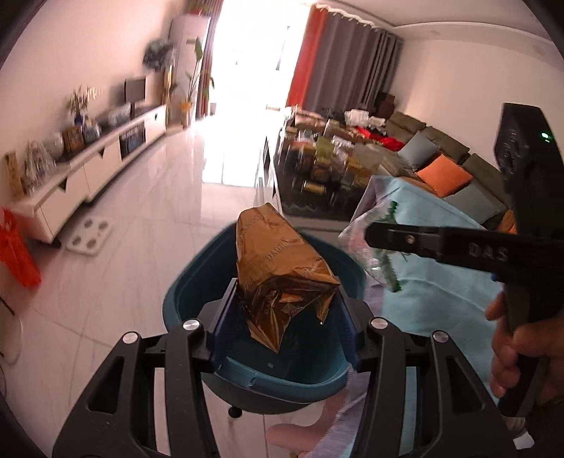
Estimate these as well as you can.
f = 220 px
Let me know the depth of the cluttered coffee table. Around 0.97 metres
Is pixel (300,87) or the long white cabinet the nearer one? The long white cabinet
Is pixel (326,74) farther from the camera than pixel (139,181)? Yes
